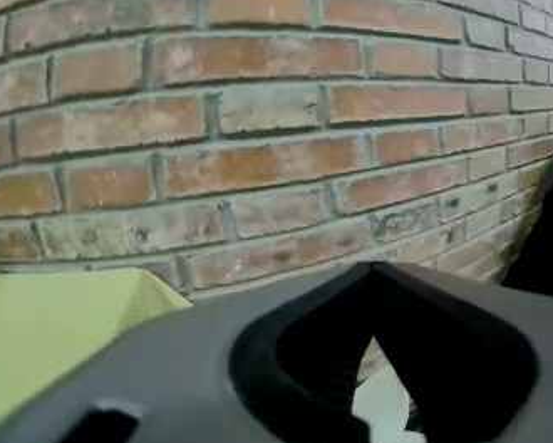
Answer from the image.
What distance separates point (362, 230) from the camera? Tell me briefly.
Point (362, 230) sits 338 millimeters from the camera.
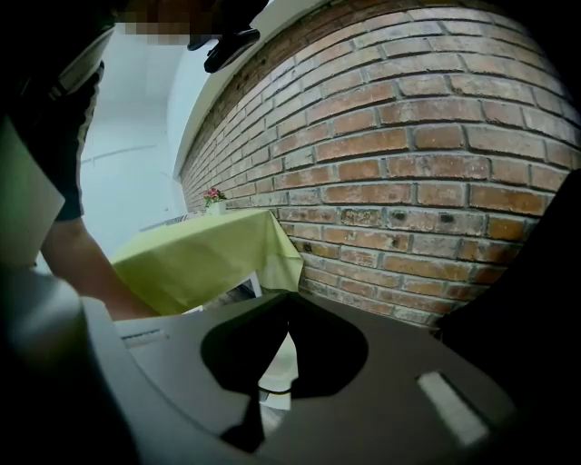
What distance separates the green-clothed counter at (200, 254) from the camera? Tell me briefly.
The green-clothed counter at (200, 254) sits 347 millimeters from the camera.
